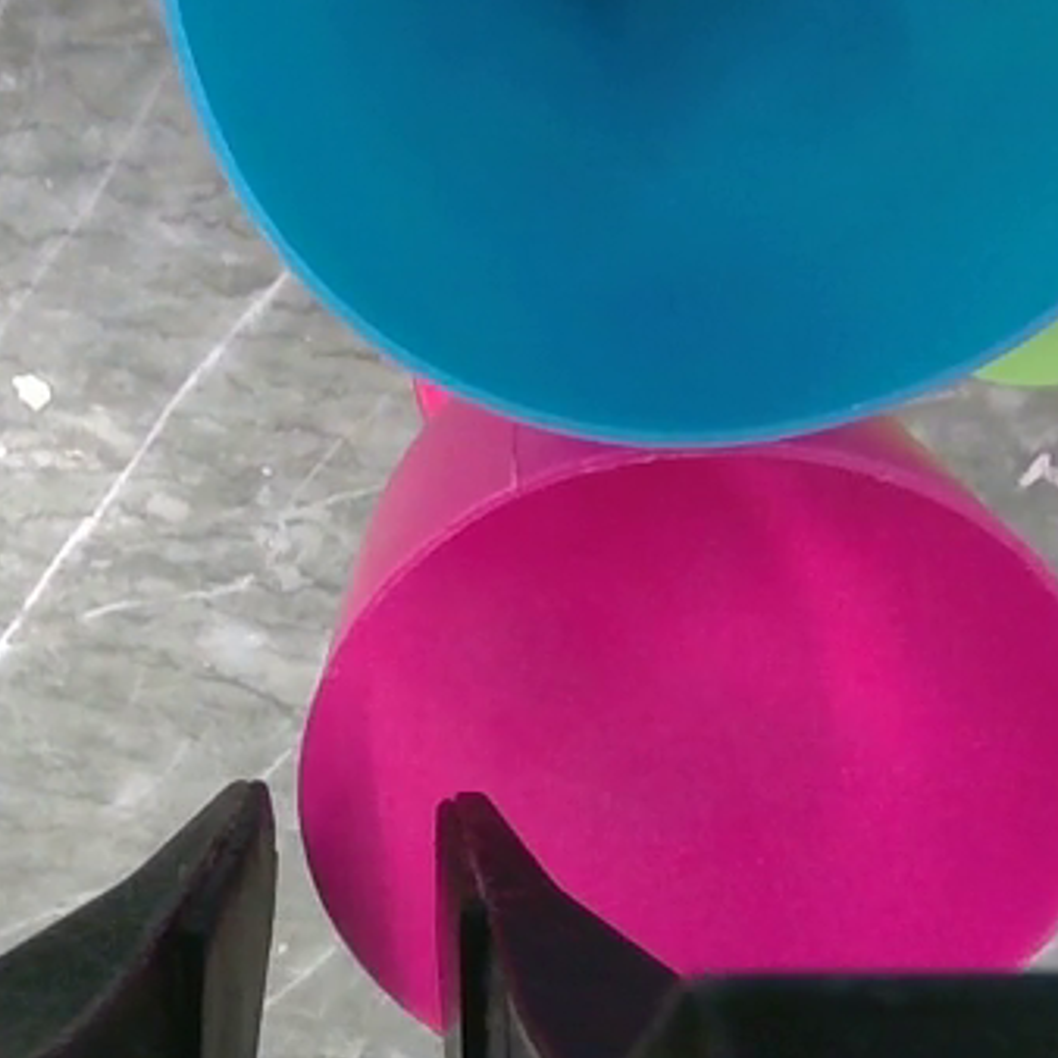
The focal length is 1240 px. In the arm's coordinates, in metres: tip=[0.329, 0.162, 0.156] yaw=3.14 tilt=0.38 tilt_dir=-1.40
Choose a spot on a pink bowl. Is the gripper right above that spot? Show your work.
Pink bowl: at (777, 699)
Going straight down, the gripper lands at: (433, 416)
Offset right in the image ≈ 0.057 m
Offset up in the image ≈ -0.009 m
Image right, in the arm's axes = (cos(yaw), sin(yaw)) = (cos(3.14), sin(3.14)) = (-1.000, 0.002)
Image up, in the arm's axes = (-sin(yaw), cos(yaw)) = (-0.002, -1.000)
Move = offset right × image right + offset up × image up = 0.057 × (-1.000, 0.002) + (-0.009) × (-0.002, -1.000) = (-0.057, 0.009) m
Goal = tip + move = (0.329, 0.162) + (-0.057, 0.009) = (0.272, 0.171) m
Distance to move = √((-0.057)² + 0.009²) = 0.058 m
Lined up (within 0.02 m)? 0.058 ≥ 0.02, so no
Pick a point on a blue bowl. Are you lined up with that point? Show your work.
Blue bowl: at (646, 179)
Going straight down, the gripper lands at: (433, 416)
Offset right in the image ≈ 0.029 m
Offset up in the image ≈ 0.067 m
Image right, in the arm's axes = (cos(yaw), sin(yaw)) = (cos(3.14), sin(3.14)) = (-1.000, 0.002)
Image up, in the arm's axes = (-sin(yaw), cos(yaw)) = (-0.002, -1.000)
Move = offset right × image right + offset up × image up = 0.029 × (-1.000, 0.002) + 0.067 × (-0.002, -1.000) = (-0.029, -0.067) m
Goal = tip + move = (0.329, 0.162) + (-0.029, -0.067) = (0.300, 0.095) m
Distance to move = √((-0.029)² + (-0.067)²) = 0.073 m
Lined up (within 0.02 m)? 0.073 ≥ 0.02, so no
